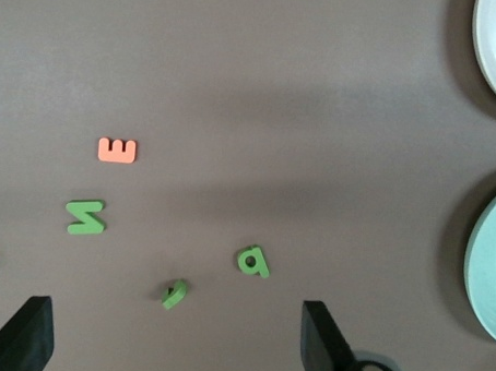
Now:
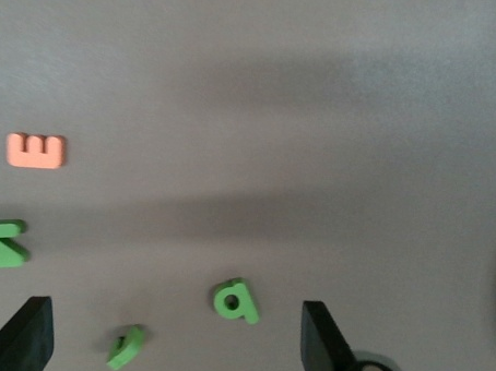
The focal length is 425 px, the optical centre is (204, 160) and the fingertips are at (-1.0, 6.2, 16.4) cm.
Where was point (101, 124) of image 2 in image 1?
[163, 133]
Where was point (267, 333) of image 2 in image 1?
[275, 285]
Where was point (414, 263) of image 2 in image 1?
[379, 236]
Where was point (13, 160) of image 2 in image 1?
[102, 157]
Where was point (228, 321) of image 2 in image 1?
[248, 276]
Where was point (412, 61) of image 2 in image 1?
[376, 94]
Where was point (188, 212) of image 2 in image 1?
[220, 196]
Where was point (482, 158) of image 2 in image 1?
[425, 162]
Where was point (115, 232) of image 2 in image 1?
[169, 210]
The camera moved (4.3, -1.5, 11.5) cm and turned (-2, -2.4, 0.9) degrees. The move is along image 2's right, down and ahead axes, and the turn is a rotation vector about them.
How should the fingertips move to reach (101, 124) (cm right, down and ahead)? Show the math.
Match in image 1: (163, 133)
Lens distortion: small
Corrected for the turn = (163, 133) rotated by (2, 2.4, -0.9) degrees = (180, 119)
Parallax in x = 180 - 101 = 79 px
Pixels from centre = 180 - 204 = -24 px
Depth = (focal length * move right - pixels from centre * move ahead) / parallax = (425 * 4.3 - (-24) * 11.5) / 79 = (1827.5 - (-276)) / 79 = 2103.5 / 79 = 26.6 cm
Right of the camera = (x - centre x) * depth / focal length = (101 - 204) * 26.6 / 425 = -6.4 cm
Down from the camera = (y - centre y) * depth / focal length = (124 - 160) * 26.6 / 425 = -2.3 cm
From the fingertips = (right, down, depth) - fingertips = (-6.4, -2.3, 26.6) - (-1.0, 6.2, 16.4) = (-5.4, -8.5, 10.2) cm
Between the fingers? no
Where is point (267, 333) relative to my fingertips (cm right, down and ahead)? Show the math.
Match in image 1: (275, 285)
Lens distortion: small
Corrected for the turn = (275, 285) rotated by (2, 2.4, -0.9) degrees = (295, 269)
Parallax in y = 269 - 333 = -64 px
Pixels from centre = 269 - 160 = 109 px
Depth = (focal length * move down - pixels from centre * move ahead) / parallax = (425 * (-1.5) - 109 * 11.5) / (-64) = (-637.5 - 1253.5) / (-64) = -1891 / (-64) = 29.5 cm
Right of the camera = (x - centre x) * depth / focal length = (267 - 204) * 29.5 / 425 = 4.4 cm
Down from the camera = (y - centre y) * depth / focal length = (333 - 160) * 29.5 / 425 = 12.0 cm
From the fingertips = (right, down, depth) - fingertips = (4.4, 12.0, 29.5) - (-1.0, 6.2, 16.4) = (5.4, 5.8, 13.1) cm
Between the fingers? no
